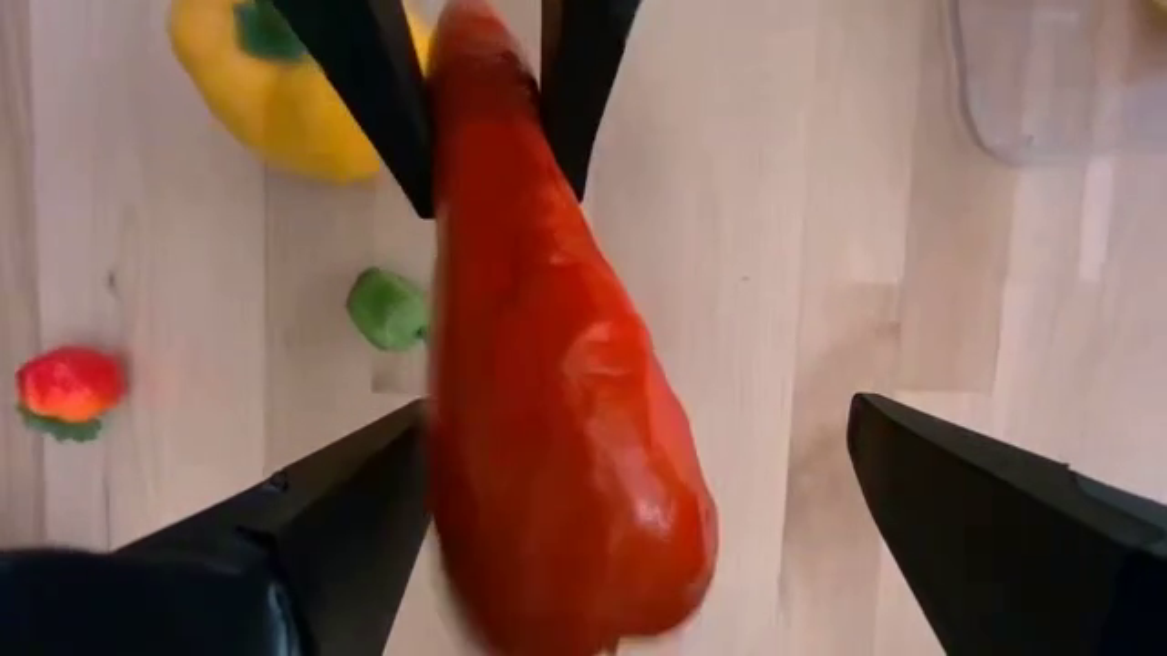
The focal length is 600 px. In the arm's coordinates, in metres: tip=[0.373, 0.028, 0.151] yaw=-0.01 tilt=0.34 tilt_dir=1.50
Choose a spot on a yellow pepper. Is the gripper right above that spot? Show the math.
Yellow pepper: at (252, 70)
Where the gripper would land: (640, 430)
Gap right in the image ≈ -0.106 m
Gap up in the image ≈ 0.093 m
Image right, in the arm's axes = (cos(yaw), sin(yaw)) = (cos(-0.01), sin(-0.01)) = (1.000, -0.010)
Image up, in the arm's axes = (-sin(yaw), cos(yaw)) = (0.010, 1.000)
Move = gap right × image right + gap up × image up = -0.106 × (1.000, -0.010) + 0.093 × (0.010, 1.000) = (-0.105, 0.094) m
Goal = tip + move = (0.373, 0.028) + (-0.105, 0.094) = (0.268, 0.122) m
Distance to move = √((-0.105)² + 0.094²) = 0.141 m
Lined up (within 0.02 m)? 0.141 ≥ 0.02, so no
